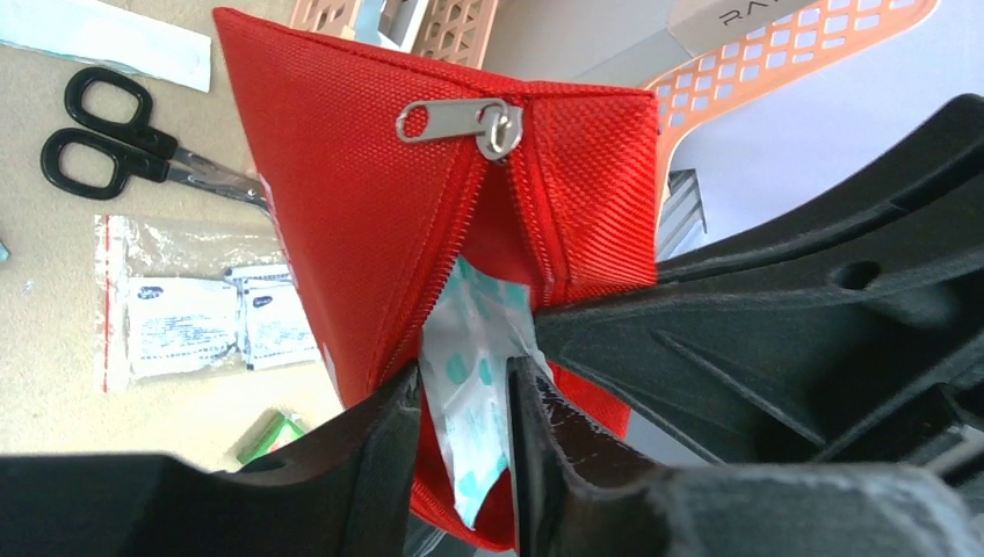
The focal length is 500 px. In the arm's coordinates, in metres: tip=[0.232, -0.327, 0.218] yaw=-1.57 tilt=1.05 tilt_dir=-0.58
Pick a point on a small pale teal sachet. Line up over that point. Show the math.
Small pale teal sachet: at (479, 322)
Going straight down, the gripper lands at: (473, 367)
Offset right in the image: about -0.006 m
Offset up in the image: about 0.015 m
Image right, in the arm's axes = (cos(yaw), sin(yaw)) = (cos(-1.57), sin(-1.57)) = (0.001, -1.000)
Image up, in the arm's axes = (-sin(yaw), cos(yaw)) = (1.000, 0.001)
Move = offset right * image right + offset up * image up = -0.006 * (0.001, -1.000) + 0.015 * (1.000, 0.001) = (0.015, 0.006) m
Goal = tip + move = (0.232, -0.327) + (0.015, 0.006) = (0.247, -0.321) m
Distance to move = sqrt(0.015^2 + 0.006^2) = 0.016 m
Lined up before the move (within 0.02 m)? 0.016 < 0.02, so yes
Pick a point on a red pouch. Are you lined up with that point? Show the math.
Red pouch: at (388, 205)
Going straight down, the gripper lands at: (473, 367)
Offset right in the image: about -0.036 m
Offset up in the image: about 0.044 m
Image right, in the arm's axes = (cos(yaw), sin(yaw)) = (cos(-1.57), sin(-1.57)) = (0.001, -1.000)
Image up, in the arm's axes = (-sin(yaw), cos(yaw)) = (1.000, 0.001)
Move = offset right * image right + offset up * image up = -0.036 * (0.001, -1.000) + 0.044 * (1.000, 0.001) = (0.044, 0.036) m
Goal = tip + move = (0.232, -0.327) + (0.044, 0.036) = (0.276, -0.291) m
Distance to move = sqrt(0.044^2 + 0.036^2) = 0.057 m
Lined up (within 0.02 m)? 0.057 >= 0.02, so no
